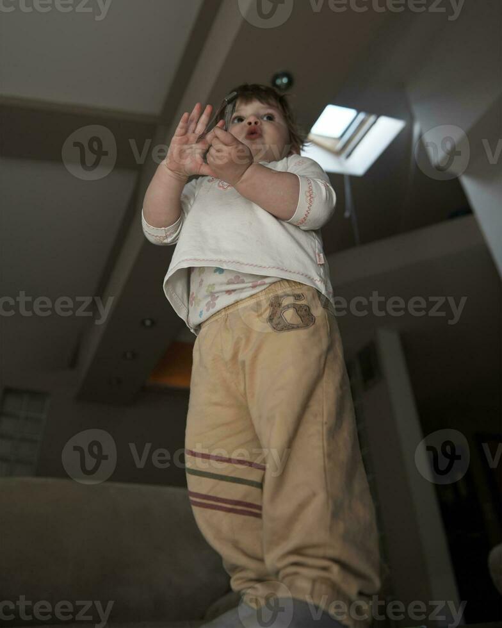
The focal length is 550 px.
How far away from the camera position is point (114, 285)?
3227 mm

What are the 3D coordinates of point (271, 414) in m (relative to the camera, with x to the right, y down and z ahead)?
(0.03, 0.14, 0.75)

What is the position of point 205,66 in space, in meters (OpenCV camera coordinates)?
(-0.17, -0.90, 2.02)

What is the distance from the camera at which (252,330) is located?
0.82 metres

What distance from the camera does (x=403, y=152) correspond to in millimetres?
3217

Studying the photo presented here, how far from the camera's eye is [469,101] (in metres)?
2.00

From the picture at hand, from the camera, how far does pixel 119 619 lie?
1067 mm

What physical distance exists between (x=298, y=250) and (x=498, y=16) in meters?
1.54

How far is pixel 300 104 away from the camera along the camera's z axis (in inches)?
79.4

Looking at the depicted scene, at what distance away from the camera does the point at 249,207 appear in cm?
93

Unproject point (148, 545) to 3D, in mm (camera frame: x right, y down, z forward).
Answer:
(-222, 498, 1192)

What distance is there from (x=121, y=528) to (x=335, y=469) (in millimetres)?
659

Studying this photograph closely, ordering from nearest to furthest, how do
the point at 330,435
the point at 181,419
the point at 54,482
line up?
the point at 330,435 < the point at 54,482 < the point at 181,419

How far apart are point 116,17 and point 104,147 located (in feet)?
2.16

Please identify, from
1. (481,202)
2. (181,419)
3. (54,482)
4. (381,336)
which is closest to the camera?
(54,482)

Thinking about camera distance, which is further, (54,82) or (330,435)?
(54,82)

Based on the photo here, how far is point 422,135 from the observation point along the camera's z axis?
2643 millimetres

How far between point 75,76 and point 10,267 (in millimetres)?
1421

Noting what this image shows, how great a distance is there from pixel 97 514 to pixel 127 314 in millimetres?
2134

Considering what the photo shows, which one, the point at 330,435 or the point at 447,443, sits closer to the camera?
the point at 330,435

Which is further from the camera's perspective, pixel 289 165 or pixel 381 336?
pixel 381 336

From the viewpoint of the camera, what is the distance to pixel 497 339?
4.10 metres

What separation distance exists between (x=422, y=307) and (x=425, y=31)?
6.04ft
